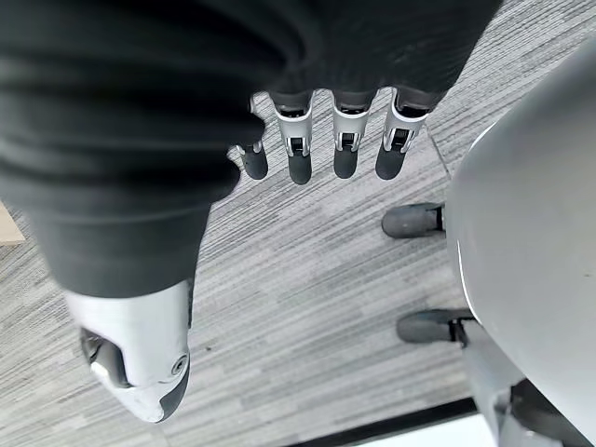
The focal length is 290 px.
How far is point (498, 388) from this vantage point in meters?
0.34

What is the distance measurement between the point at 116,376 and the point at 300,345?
566 mm

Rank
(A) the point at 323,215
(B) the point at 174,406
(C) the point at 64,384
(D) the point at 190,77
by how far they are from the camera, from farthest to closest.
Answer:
1. (C) the point at 64,384
2. (A) the point at 323,215
3. (B) the point at 174,406
4. (D) the point at 190,77

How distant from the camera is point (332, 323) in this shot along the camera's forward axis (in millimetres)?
609

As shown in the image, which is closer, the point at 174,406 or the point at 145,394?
the point at 145,394

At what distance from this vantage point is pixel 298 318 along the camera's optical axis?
62.6 centimetres

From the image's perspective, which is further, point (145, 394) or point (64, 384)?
point (64, 384)

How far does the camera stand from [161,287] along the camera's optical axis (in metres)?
0.08

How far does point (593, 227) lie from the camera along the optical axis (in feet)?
0.33

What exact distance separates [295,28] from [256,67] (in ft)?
0.04

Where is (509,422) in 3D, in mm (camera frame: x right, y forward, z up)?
(225, 291, -184)

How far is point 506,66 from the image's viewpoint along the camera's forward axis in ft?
1.61

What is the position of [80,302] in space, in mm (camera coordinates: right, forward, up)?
(-52, 76, -16)

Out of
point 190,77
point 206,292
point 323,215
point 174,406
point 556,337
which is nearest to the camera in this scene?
point 190,77

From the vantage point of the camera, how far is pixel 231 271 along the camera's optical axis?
0.65 meters

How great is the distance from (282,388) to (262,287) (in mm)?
232

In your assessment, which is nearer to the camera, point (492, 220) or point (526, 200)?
point (526, 200)

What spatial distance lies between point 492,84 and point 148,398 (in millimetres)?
646

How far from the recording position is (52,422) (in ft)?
2.81

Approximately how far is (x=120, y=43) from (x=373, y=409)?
0.71m

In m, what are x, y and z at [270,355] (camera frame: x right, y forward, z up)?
(-0.029, 0.653, -0.260)

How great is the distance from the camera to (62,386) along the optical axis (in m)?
0.83
